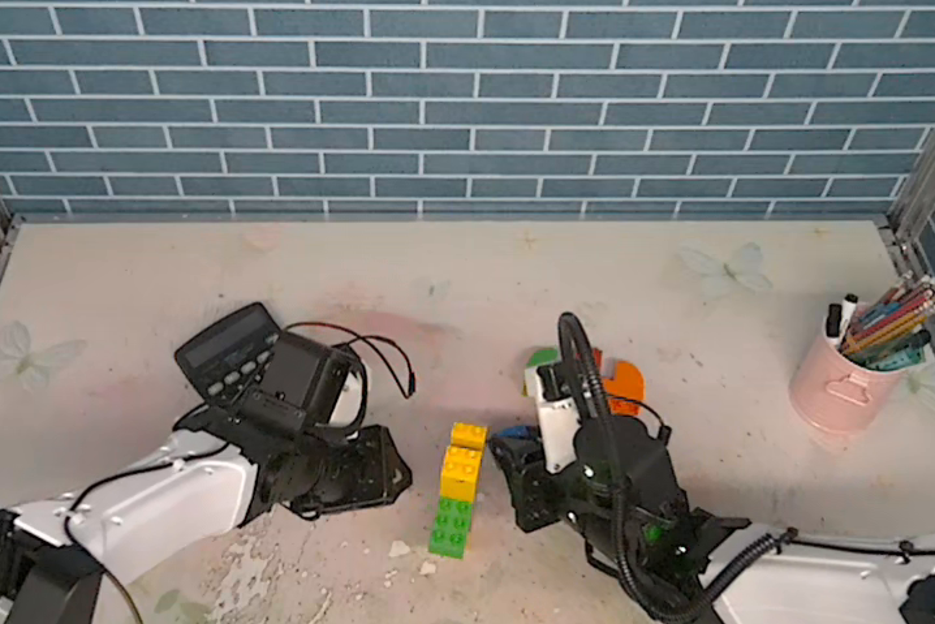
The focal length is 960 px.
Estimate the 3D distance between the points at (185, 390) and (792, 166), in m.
0.80
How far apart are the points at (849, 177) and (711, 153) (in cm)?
19.0
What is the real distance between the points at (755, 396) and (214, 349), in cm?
60.4
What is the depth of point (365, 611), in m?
0.91
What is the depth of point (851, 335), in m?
1.01
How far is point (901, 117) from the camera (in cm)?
116.0
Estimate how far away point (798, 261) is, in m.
1.22
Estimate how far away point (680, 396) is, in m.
1.06
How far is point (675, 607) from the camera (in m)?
0.68
